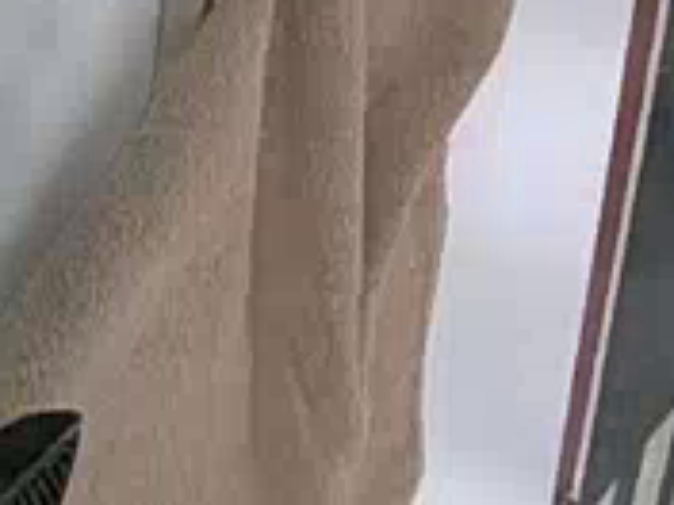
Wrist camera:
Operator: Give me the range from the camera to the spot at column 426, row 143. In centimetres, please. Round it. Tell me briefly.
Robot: In camera coordinates, the spot at column 426, row 143 has a depth of 35 centimetres.
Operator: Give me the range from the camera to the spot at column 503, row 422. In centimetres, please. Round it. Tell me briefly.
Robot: In camera coordinates, the spot at column 503, row 422 has a depth of 56 centimetres.
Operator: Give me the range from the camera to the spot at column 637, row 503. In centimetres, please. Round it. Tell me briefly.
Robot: In camera coordinates, the spot at column 637, row 503 has a depth of 465 centimetres.
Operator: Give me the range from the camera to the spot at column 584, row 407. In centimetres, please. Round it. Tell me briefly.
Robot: In camera coordinates, the spot at column 584, row 407 has a depth of 345 centimetres.
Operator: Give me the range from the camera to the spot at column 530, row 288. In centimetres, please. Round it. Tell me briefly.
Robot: In camera coordinates, the spot at column 530, row 288 has a depth of 53 centimetres.
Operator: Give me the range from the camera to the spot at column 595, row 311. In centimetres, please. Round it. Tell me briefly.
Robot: In camera coordinates, the spot at column 595, row 311 has a depth of 325 centimetres.
